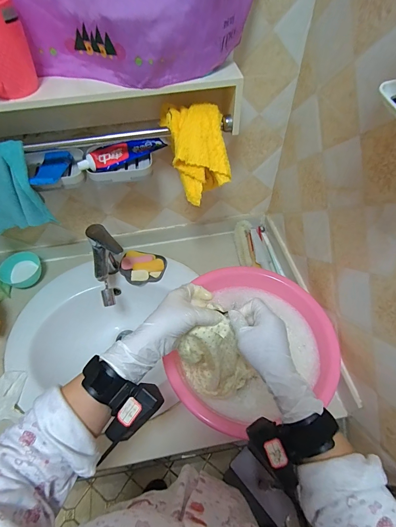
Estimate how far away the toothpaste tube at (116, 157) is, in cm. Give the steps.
Edges: (77, 167), (167, 145)
Physical span ≈ 18.1 cm
Apparent span = √((167 − 77)² + (167 − 145)²) = 93 px
Focal length ≈ 300 px
Distance from the camera = focal length × physical span / apparent span = 300 × 18.1 / 93 = 58.4 cm
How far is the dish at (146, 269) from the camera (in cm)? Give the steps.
Edges: (119, 267), (166, 267)
Physical span ≈ 12.7 cm
Apparent span = 166 − 119 = 47 px
Distance from the camera = focal length × physical span / apparent span = 300 × 12.7 / 47 = 81.1 cm
